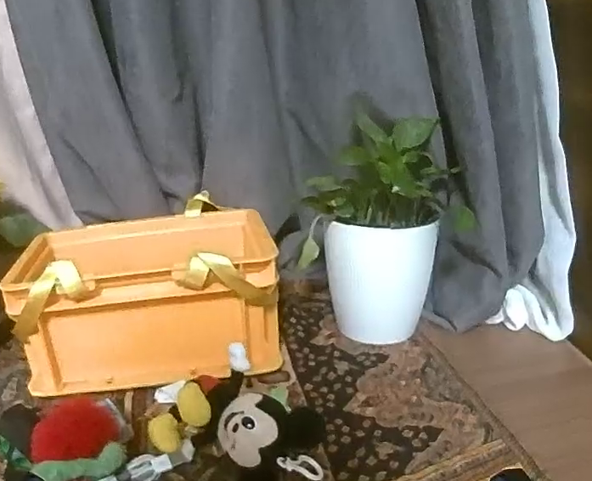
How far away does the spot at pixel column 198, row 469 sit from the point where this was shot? about 42.6 centimeters
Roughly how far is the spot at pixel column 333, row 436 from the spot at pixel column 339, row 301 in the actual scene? about 20.6 centimeters
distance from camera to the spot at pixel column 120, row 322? about 52.3 centimeters
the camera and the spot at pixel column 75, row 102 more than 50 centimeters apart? yes
